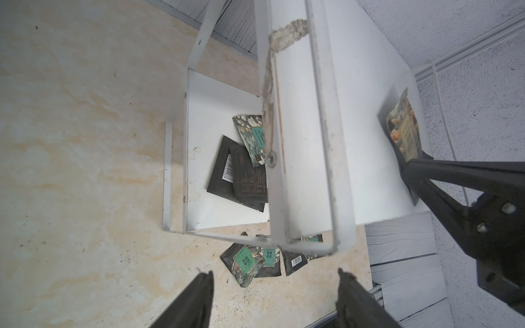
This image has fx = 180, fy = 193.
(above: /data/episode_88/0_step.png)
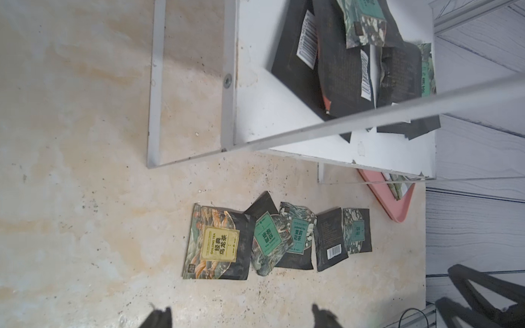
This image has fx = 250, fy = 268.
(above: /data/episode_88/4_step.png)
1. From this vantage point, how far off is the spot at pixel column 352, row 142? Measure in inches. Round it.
8
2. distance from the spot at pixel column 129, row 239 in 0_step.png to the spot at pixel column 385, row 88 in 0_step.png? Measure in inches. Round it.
16
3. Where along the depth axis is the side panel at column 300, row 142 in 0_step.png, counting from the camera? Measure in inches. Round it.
4
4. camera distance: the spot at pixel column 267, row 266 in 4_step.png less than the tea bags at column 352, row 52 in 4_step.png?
nope
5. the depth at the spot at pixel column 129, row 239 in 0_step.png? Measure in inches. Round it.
12
